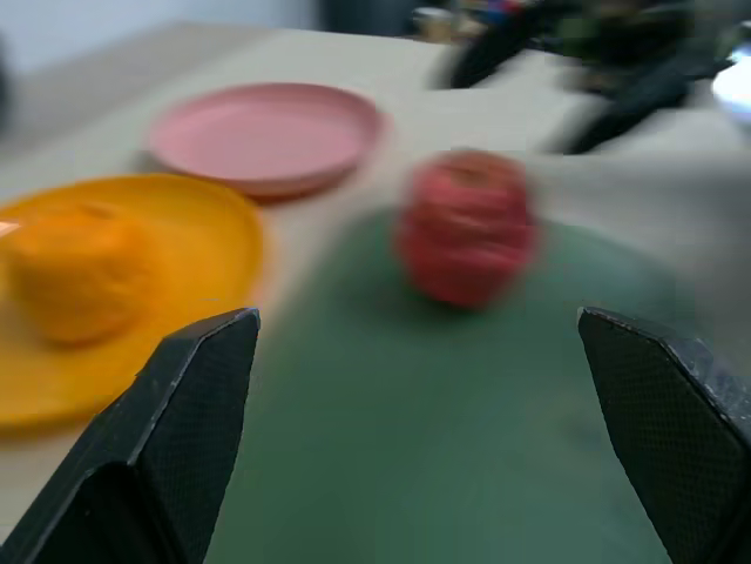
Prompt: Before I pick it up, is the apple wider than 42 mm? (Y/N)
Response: Y

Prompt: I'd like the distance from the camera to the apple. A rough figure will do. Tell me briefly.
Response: Measured from the camera, the apple is 205 mm away.

